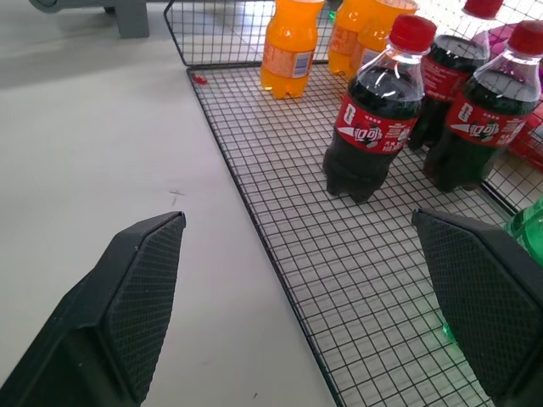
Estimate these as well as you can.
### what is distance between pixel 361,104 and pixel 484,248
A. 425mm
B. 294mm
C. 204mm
C

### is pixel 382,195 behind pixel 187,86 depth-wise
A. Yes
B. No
B

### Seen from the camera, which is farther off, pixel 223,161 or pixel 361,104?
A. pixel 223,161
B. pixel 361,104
A

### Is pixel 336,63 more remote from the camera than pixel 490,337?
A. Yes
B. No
A

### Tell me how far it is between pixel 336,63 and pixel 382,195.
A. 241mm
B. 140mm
A

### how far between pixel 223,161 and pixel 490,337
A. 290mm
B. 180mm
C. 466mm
A

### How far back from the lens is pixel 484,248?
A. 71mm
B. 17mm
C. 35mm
A

